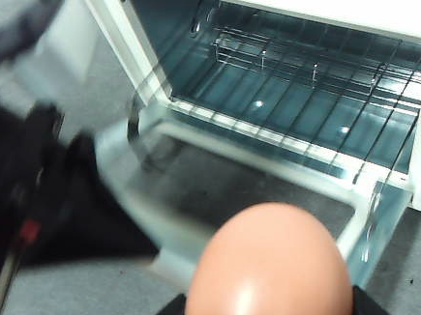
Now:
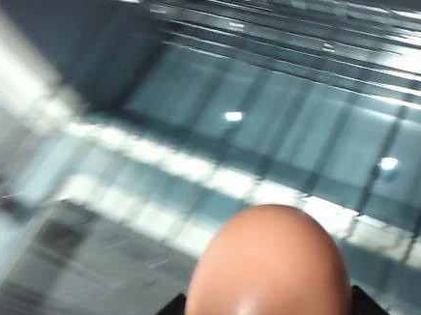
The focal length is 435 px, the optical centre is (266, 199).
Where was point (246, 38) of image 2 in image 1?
[264, 58]
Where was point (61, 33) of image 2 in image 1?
[167, 45]
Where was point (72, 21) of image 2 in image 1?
[172, 39]
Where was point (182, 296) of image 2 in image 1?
on the gripper
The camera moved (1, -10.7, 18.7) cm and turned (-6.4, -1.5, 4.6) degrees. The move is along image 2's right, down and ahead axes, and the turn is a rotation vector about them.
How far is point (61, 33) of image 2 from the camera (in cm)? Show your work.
Same point in image 1: (167, 45)
Lens distortion: small
Without the rotation = (167, 45) rotated by (6.4, 1.5, -4.6) degrees = (160, -2)
Parallax in x = 160 − 61 = 99 px
Pixels from centre = 160 − 266 = -106 px
Depth = (focal length × move right − pixels from centre × move ahead) ÷ parallax = (435 × 1 − (-106) × 18.7) ÷ 99 = (435 − (-1982.2)) ÷ 99 = 2417.2 ÷ 99 = 24.4 cm
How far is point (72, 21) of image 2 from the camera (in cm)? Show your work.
Same point in image 1: (172, 39)
Lens distortion: small
Without the rotation = (172, 39) rotated by (6.4, 1.5, -4.6) degrees = (165, -9)
Parallax in x = 165 − 72 = 93 px
Pixels from centre = 165 − 266 = -101 px
Depth = (focal length × move right − pixels from centre × move ahead) ÷ parallax = (435 × 1 − (-101) × 18.7) ÷ 93 = (435 − (-1888.7)) ÷ 93 = 2323.7 ÷ 93 = 25.0 cm
